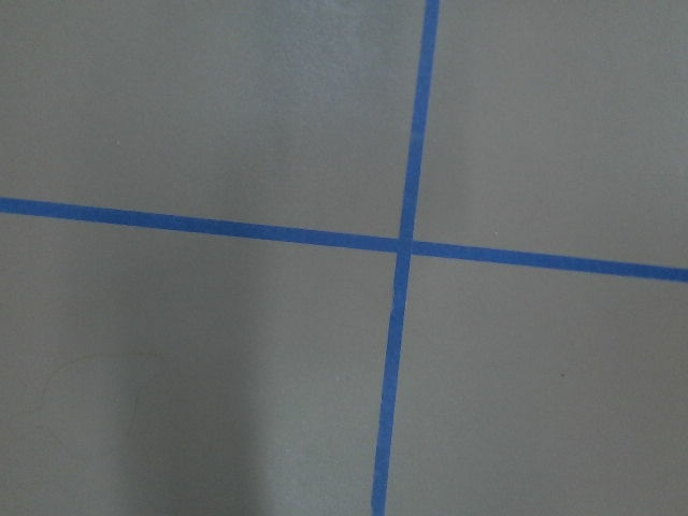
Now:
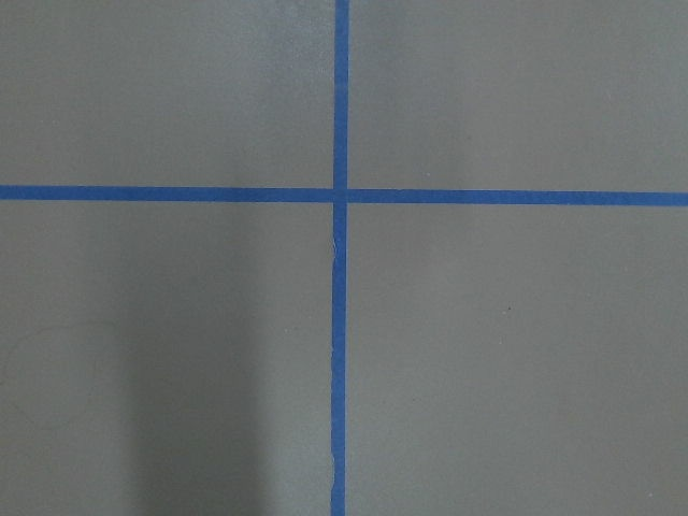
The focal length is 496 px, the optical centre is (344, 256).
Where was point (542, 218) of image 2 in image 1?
[603, 288]
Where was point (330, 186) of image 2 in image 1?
[396, 236]
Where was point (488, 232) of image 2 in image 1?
[549, 297]
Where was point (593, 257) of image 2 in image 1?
[649, 332]
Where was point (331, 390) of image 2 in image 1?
[377, 443]
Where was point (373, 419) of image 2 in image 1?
[416, 476]
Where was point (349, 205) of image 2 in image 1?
[413, 257]
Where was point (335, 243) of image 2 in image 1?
[396, 294]
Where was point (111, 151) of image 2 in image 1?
[177, 178]
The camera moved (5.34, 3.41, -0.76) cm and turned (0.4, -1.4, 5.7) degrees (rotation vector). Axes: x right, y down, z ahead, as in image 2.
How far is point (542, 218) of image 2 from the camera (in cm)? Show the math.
Match in image 1: (603, 288)
Lens distortion: small
Corrected for the turn = (603, 288) rotated by (-0.4, 1.4, -5.7) degrees = (621, 265)
Parallax in x = 621 - 542 = 79 px
Pixels from centre = 621 - 344 = 277 px
Depth = (focal length · move right - pixels from centre · move ahead) / parallax = (496 · 5.34 - 277 · (-0.76)) / 79 = (2648.64 - (-210.52)) / 79 = 2859.16 / 79 = 36.2 cm
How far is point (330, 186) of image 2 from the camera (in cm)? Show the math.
Match in image 1: (396, 236)
Lens distortion: small
Corrected for the turn = (396, 236) rotated by (-0.4, 1.4, -5.7) degrees = (406, 234)
Parallax in x = 406 - 330 = 76 px
Pixels from centre = 406 - 344 = 62 px
Depth = (focal length · move right - pixels from centre · move ahead) / parallax = (496 · 5.34 - 62 · (-0.76)) / 76 = (2648.64 - (-47.12)) / 76 = 2695.76 / 76 = 35.5 cm
